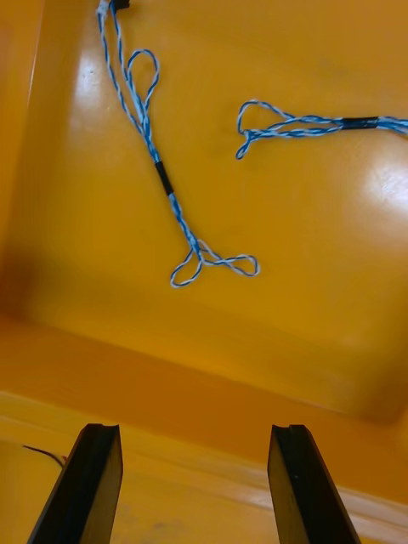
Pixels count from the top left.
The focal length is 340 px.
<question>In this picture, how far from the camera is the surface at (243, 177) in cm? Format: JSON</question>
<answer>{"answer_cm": 20}</answer>
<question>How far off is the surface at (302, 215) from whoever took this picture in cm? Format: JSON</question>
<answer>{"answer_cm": 21}</answer>
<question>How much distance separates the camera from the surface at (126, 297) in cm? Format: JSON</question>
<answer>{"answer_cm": 22}</answer>
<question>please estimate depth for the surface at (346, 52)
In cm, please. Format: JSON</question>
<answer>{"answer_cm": 18}</answer>
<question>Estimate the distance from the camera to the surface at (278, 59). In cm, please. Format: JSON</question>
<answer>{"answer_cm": 18}</answer>
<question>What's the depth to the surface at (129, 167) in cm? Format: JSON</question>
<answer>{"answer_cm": 20}</answer>
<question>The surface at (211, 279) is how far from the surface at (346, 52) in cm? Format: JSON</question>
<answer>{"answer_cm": 15}</answer>
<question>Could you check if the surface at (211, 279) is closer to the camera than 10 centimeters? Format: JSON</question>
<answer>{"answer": false}</answer>
